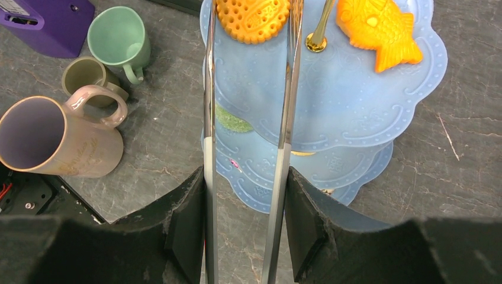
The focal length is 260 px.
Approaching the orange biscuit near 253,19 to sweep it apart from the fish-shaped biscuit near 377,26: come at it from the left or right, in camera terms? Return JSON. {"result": "right"}
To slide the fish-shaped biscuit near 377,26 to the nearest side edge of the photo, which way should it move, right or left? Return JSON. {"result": "right"}
